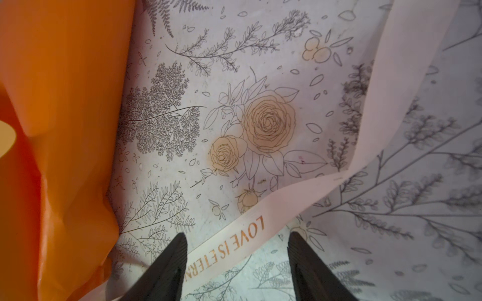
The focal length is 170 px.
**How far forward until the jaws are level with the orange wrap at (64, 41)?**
7.6 cm

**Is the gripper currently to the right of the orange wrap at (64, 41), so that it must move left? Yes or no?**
yes

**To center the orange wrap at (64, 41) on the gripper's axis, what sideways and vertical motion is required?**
12.0 cm left and 9.6 cm up

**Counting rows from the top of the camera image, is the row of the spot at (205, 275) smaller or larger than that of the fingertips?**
larger

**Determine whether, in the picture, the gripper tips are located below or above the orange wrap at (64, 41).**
below

